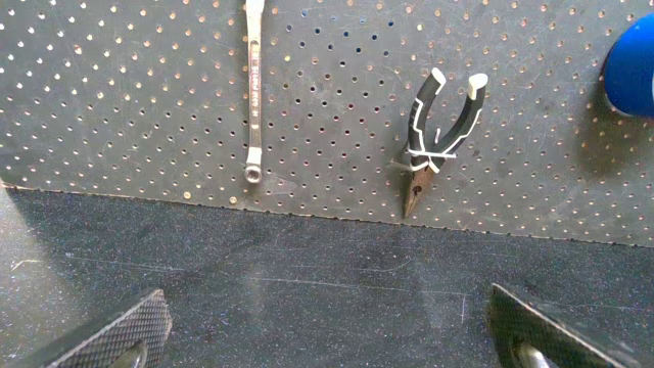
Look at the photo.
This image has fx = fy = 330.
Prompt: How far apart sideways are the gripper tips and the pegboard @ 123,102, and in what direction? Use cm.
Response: left: 21.1 centimeters

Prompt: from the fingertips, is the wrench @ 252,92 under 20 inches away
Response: yes

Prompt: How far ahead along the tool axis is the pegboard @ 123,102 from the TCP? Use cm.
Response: 24.3 centimeters

